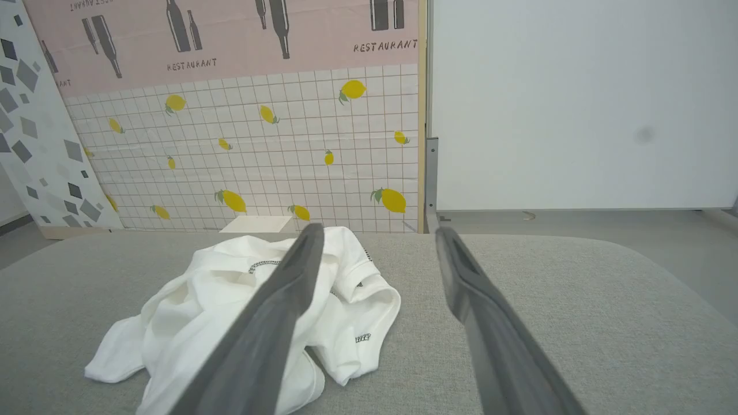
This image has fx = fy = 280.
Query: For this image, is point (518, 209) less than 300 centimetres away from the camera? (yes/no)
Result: Yes
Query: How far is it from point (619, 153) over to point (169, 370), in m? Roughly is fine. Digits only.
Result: 1.29
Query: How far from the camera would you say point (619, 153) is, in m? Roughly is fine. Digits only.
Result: 0.95
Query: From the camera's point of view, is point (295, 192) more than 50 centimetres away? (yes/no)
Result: Yes
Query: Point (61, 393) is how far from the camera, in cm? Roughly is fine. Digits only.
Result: 24
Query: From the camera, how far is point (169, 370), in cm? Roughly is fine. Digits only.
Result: 17
